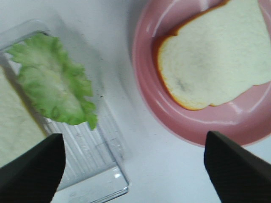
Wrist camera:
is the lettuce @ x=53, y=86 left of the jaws Yes.
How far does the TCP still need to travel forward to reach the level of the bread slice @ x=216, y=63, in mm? Roughly 128 millimeters.
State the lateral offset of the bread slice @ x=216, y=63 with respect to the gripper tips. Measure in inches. Right by 3.7 inches.
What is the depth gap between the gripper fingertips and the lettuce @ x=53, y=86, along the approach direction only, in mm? Roughly 123 millimeters.
